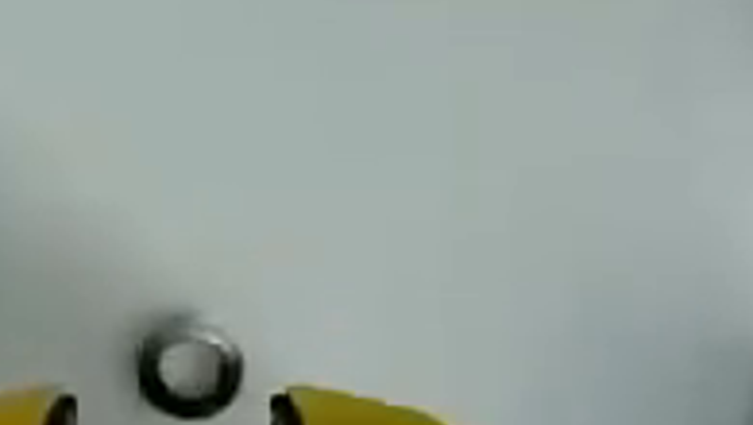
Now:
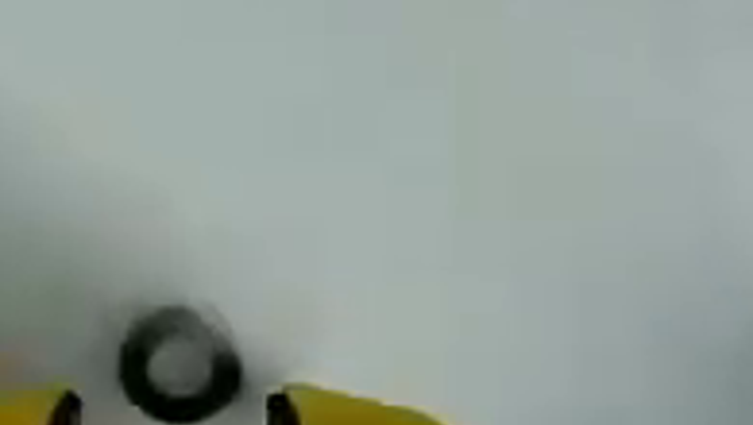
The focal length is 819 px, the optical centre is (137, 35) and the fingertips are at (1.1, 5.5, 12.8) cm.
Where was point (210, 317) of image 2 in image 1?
[216, 322]
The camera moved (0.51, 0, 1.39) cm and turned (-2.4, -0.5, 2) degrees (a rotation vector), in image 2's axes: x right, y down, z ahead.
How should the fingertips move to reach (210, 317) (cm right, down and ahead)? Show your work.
Match in image 1: (216, 322)
Lens distortion: too large to triangulate
Estimated depth: about 12.6 cm
Right of the camera: about 1.2 cm
Down from the camera: about 4.5 cm
Offset = (right, down, depth) - fingertips = (1.2, 4.5, 12.6) - (1.1, 5.5, 12.8) = (0.1, -1.0, -0.2) cm
Would closing now pinch that exact spot? yes
